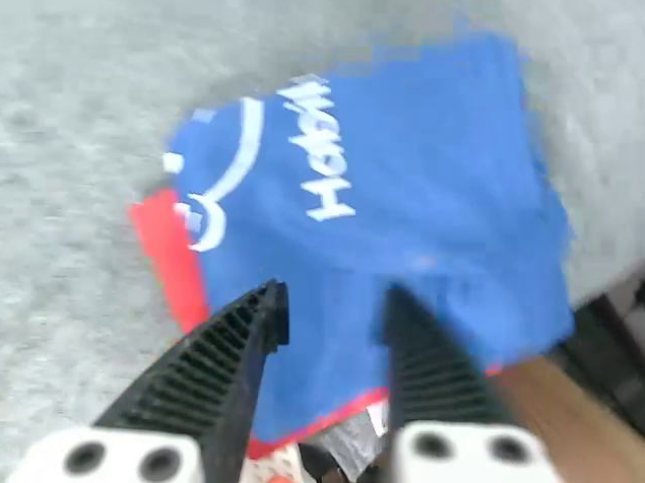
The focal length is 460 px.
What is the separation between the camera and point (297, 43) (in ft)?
0.76

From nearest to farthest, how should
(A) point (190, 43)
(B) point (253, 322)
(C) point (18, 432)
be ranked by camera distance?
(B) point (253, 322) → (A) point (190, 43) → (C) point (18, 432)

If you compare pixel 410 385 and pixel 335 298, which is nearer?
pixel 410 385

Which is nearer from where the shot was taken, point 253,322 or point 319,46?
point 253,322

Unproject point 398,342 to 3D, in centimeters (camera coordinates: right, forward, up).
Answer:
(1.8, 10.7, -2.3)

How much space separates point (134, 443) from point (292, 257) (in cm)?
15.5

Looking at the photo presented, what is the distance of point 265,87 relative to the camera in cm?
23.6

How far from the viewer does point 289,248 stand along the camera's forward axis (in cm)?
22.7

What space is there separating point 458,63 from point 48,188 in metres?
0.22

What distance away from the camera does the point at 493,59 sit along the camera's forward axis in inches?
9.04

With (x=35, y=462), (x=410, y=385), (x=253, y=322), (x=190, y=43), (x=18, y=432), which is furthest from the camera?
(x=18, y=432)

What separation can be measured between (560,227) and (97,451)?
236 millimetres

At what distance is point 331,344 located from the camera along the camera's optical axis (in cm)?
23.4

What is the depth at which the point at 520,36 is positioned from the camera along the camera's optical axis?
23.8 cm

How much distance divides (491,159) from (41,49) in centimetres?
23.2

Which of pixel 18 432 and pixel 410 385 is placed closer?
pixel 410 385

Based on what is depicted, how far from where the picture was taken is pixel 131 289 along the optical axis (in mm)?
259

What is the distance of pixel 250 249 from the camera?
0.22m

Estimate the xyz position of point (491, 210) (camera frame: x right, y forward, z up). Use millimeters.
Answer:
(87, 240, 16)

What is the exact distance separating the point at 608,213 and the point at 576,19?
0.11 m

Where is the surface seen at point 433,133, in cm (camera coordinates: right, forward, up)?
(5.6, 23.2, 5.4)

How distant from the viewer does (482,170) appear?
0.24 meters

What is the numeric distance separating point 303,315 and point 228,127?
9.8 centimetres
